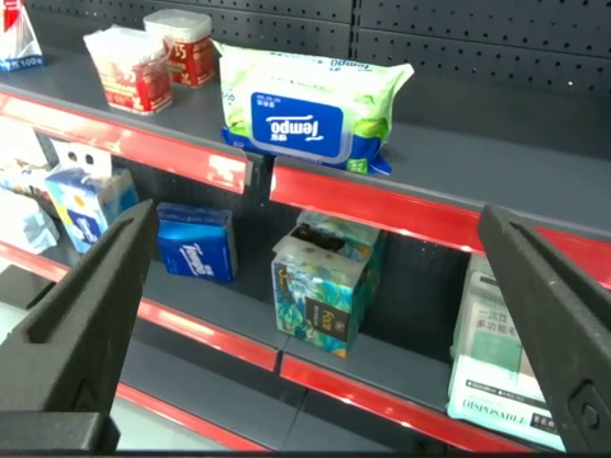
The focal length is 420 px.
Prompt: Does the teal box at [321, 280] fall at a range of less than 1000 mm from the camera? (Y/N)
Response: Y

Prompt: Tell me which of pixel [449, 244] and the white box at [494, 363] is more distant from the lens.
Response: The white box at [494, 363] is the more distant one.

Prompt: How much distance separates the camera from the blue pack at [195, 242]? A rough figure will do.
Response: Estimated at 724 mm.

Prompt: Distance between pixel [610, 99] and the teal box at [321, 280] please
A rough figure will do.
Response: They're about 438 mm apart.

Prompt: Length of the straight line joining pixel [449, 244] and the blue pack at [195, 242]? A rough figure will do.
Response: Close to 457 mm.

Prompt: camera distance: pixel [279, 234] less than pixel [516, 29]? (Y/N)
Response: N

